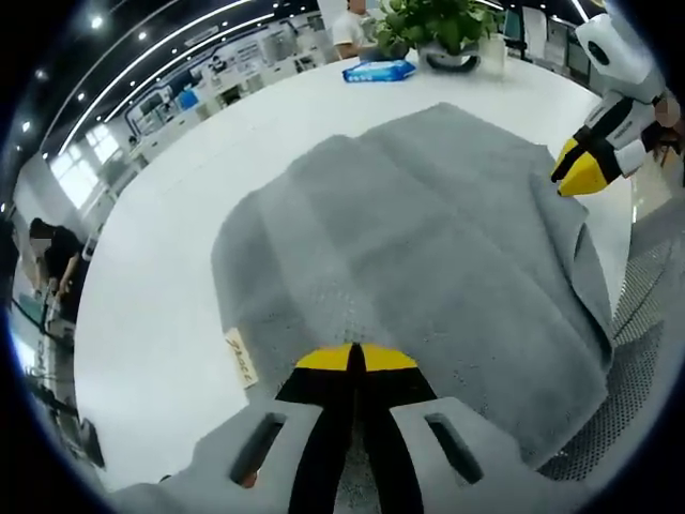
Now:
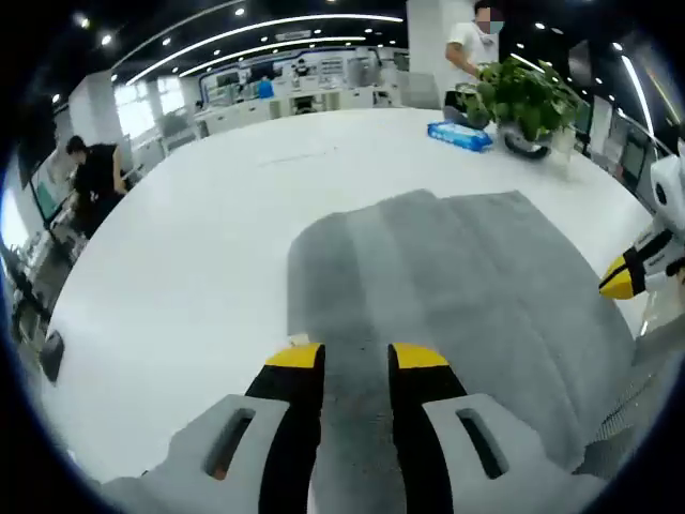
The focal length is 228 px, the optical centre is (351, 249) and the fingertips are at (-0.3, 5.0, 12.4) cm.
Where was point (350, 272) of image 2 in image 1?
[263, 249]
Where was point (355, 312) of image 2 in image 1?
[273, 288]
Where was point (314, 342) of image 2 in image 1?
[245, 334]
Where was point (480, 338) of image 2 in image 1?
[426, 272]
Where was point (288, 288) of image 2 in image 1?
[216, 288]
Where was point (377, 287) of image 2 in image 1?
[292, 254]
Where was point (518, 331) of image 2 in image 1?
[473, 251]
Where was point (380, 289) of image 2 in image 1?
[296, 255]
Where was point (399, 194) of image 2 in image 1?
[311, 148]
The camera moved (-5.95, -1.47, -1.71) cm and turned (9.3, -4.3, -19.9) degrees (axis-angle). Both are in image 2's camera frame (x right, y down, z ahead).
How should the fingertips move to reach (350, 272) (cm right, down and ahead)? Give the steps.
In image 1: (263, 249)
Lens distortion: small
With the camera's turn undone = (263, 249) rotated by (-9.3, 4.3, 19.9) degrees = (280, 259)
Parallax in x = 280 - 350 = -70 px
Pixels from centre = 280 - 351 = -71 px
Depth = (focal length * move right - pixels from centre * move ahead) / parallax = (228 * (-5.95) - (-71) * (-1.71)) / (-70) = (-1356.6 - 121.41) / (-70) = -1478.01 / (-70) = 21.1 cm
Right of the camera = (x - centre x) * depth / focal length = (350 - 351) * 21.1 / 228 = -0.1 cm
Down from the camera = (y - centre y) * depth / focal length = (272 - 249) * 21.1 / 228 = 2.1 cm
From the fingertips = (right, down, depth) - fingertips = (-0.1, 2.1, 21.1) - (-0.3, 5.0, 12.4) = (0.2, -2.9, 8.7) cm
Between the fingers? no
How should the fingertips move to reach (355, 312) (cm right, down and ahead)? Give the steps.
In image 1: (273, 288)
Lens distortion: small
With the camera's turn undone = (273, 288) rotated by (-9.3, 4.3, 19.9) degrees = (274, 299)
Parallax in x = 274 - 355 = -81 px
Pixels from centre = 274 - 351 = -77 px
Depth = (focal length * move right - pixels from centre * move ahead) / parallax = (228 * (-5.95) - (-77) * (-1.71)) / (-81) = (-1356.6 - 131.67) / (-81) = -1488.27 / (-81) = 18.4 cm
Right of the camera = (x - centre x) * depth / focal length = (355 - 351) * 18.4 / 228 = 0.3 cm
Down from the camera = (y - centre y) * depth / focal length = (312 - 249) * 18.4 / 228 = 5.1 cm
From the fingertips = (right, down, depth) - fingertips = (0.3, 5.1, 18.4) - (-0.3, 5.0, 12.4) = (0.6, 0.1, 6.0) cm
Between the fingers? no
